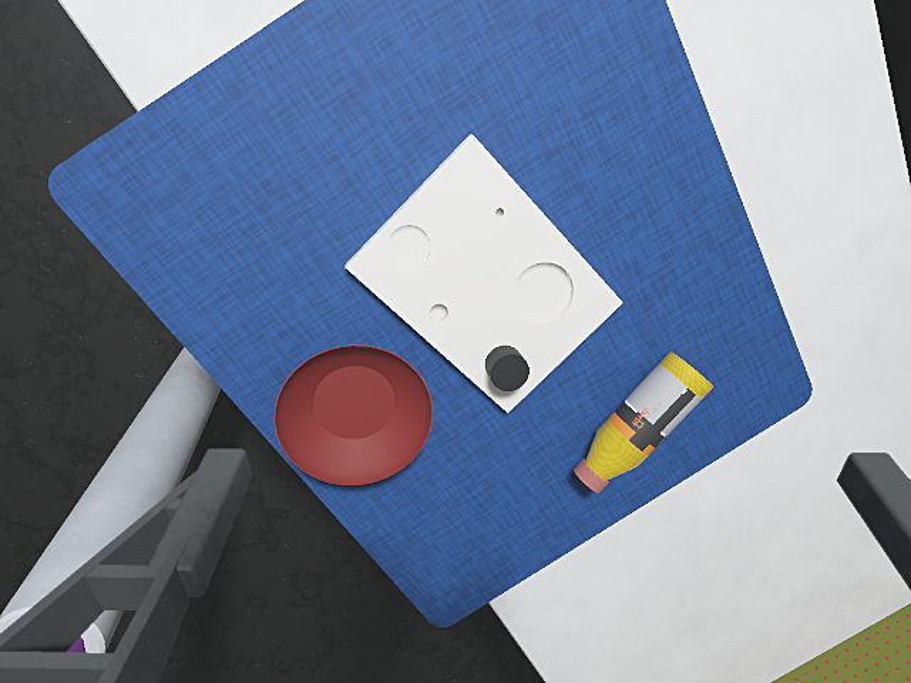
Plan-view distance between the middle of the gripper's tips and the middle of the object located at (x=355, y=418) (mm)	164mm
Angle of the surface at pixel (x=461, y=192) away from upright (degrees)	90°
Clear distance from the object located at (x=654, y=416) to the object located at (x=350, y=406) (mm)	145mm
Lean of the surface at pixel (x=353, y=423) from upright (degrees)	90°
